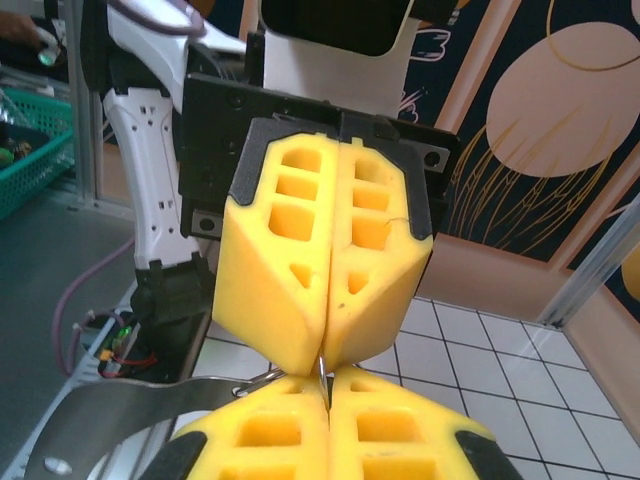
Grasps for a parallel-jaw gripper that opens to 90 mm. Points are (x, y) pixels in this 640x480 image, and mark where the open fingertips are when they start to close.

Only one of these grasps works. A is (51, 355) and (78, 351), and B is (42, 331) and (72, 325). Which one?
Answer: B

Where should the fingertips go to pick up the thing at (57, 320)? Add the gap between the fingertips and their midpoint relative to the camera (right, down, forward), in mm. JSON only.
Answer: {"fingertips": [[45, 325], [70, 323]], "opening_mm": 28, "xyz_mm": [-340, 105, 509]}

